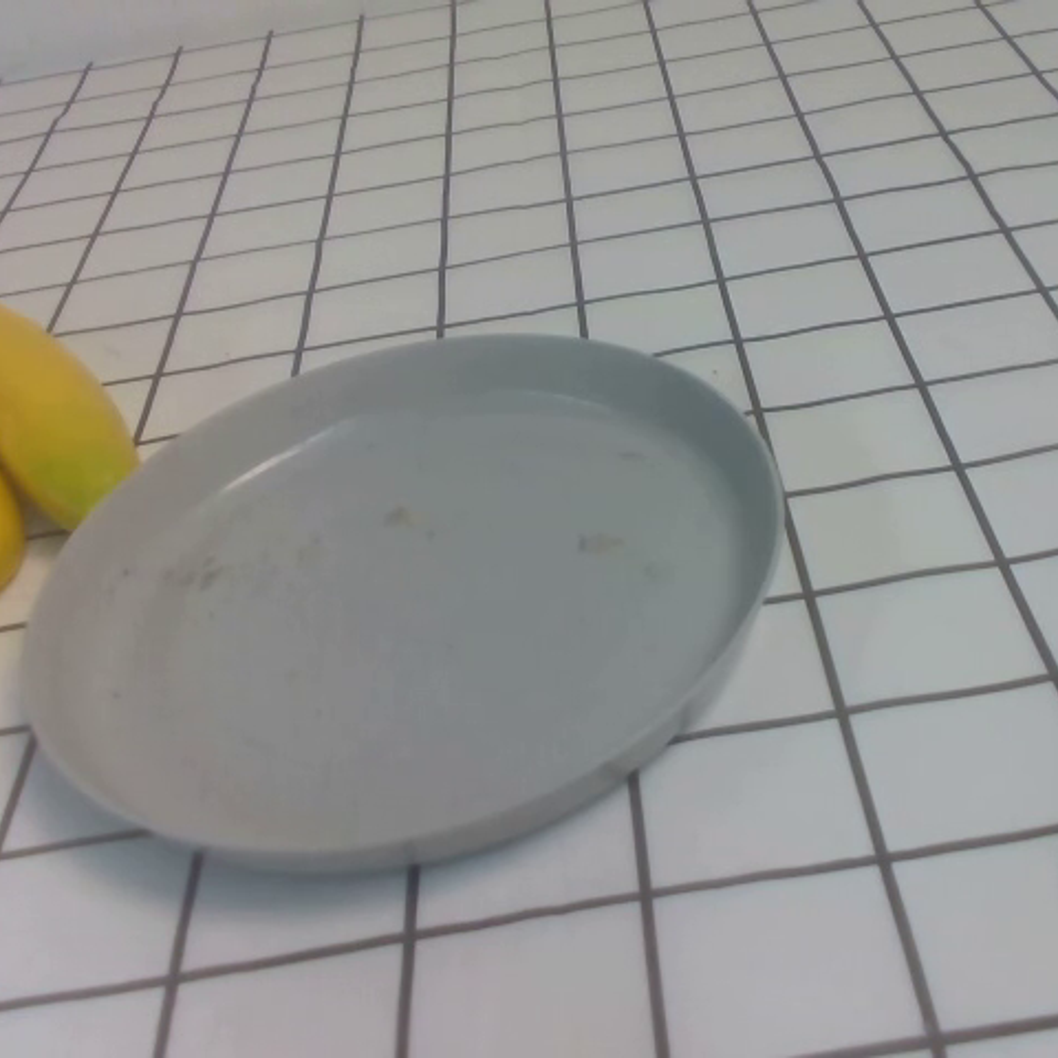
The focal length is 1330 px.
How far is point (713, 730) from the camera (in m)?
0.302
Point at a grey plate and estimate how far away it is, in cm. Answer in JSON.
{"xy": [415, 596], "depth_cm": 34.9}
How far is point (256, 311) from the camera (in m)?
0.481
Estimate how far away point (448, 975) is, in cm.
26.5
